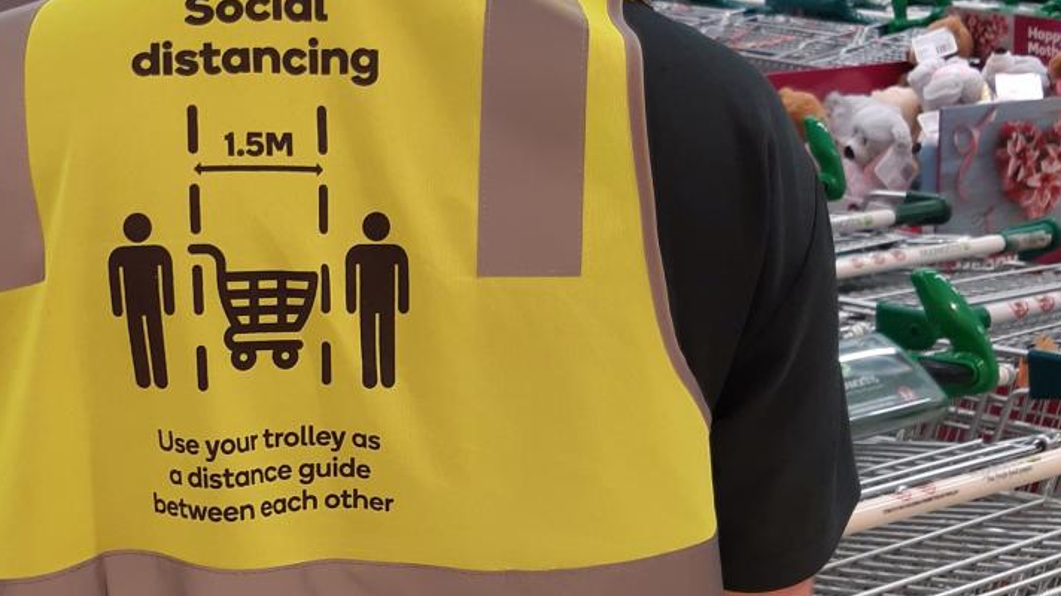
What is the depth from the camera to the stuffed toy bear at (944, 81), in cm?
420.3
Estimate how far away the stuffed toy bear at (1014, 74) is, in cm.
437.9
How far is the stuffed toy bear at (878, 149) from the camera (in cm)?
378.5
